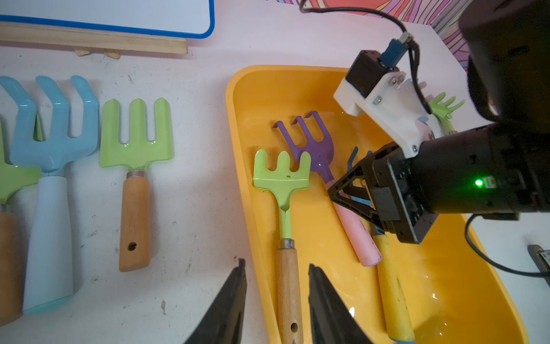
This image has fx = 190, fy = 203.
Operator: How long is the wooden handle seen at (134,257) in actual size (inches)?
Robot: around 3.2 inches
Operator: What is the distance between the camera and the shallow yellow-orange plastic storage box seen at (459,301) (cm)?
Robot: I'd estimate 22.9 centimetres.
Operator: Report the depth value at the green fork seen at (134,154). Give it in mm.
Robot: The depth is 215 millimetres.
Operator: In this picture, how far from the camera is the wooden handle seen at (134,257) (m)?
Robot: Roughly 0.162 metres from the viewpoint.
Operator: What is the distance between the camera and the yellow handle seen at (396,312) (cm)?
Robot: Somewhere near 21.2 centimetres.
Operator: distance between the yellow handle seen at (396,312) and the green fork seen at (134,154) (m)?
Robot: The distance is about 0.334 metres.
